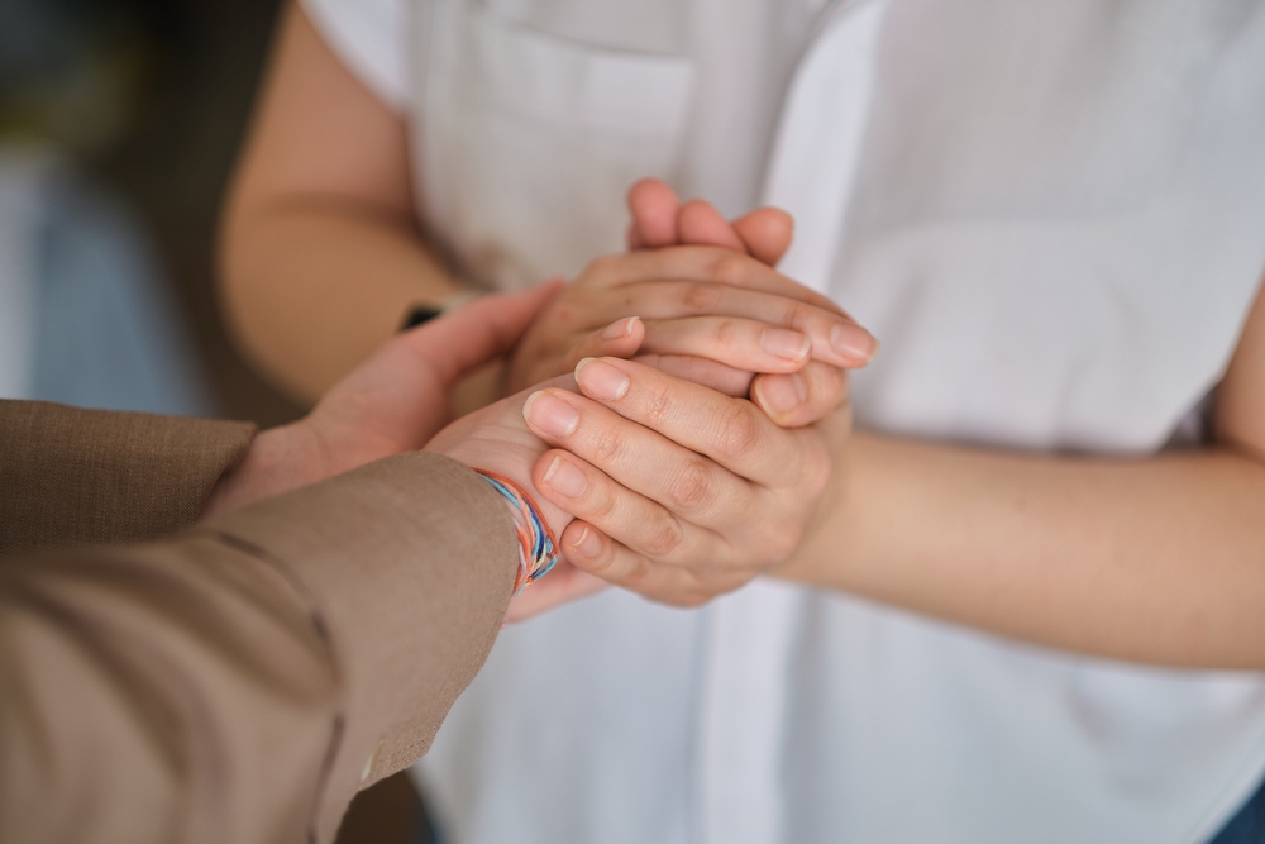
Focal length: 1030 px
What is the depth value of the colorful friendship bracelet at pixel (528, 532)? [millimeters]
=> 392
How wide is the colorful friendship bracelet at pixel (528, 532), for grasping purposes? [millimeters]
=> 12
